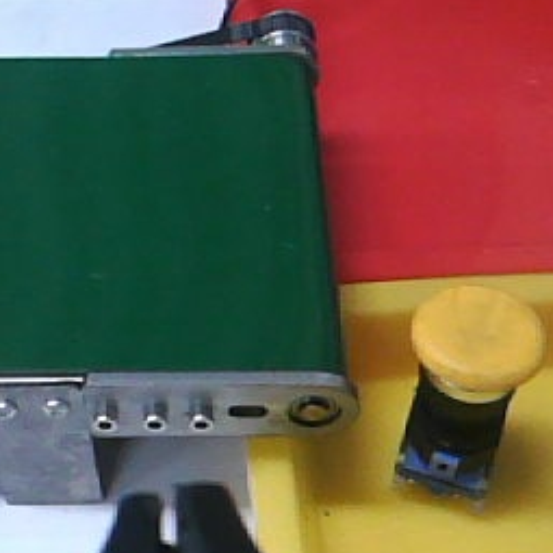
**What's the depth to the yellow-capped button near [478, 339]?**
Approx. 30.8 centimetres

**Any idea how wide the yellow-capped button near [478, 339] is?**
Approx. 3.6 centimetres

